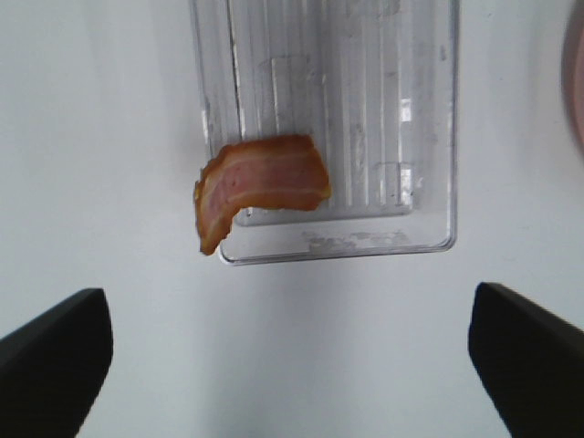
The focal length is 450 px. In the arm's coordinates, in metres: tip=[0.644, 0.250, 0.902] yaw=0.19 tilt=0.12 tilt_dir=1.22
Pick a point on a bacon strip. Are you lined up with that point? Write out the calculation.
Bacon strip: at (278, 172)
Going straight down, the gripper lands at: (268, 181)
Gap right in the picture ≈ 0.006 m
Gap up in the picture ≈ 0.006 m
Picture right, in the arm's axes = (cos(yaw), sin(yaw)) = (cos(0.19), sin(0.19)) = (0.982, 0.189)
Picture up, in the arm's axes = (-sin(yaw), cos(yaw)) = (-0.189, 0.982)
Move = gap right × picture right + gap up × picture up = 0.006 × (0.982, 0.189) + 0.006 × (-0.189, 0.982) = (0.005, 0.007) m
Goal = tip + move = (0.644, 0.250) + (0.005, 0.007) = (0.649, 0.257) m
Distance to move = √(0.005² + 0.007²) = 0.009 m
Lined up (within 0.02 m)? 0.009 < 0.02, so yes
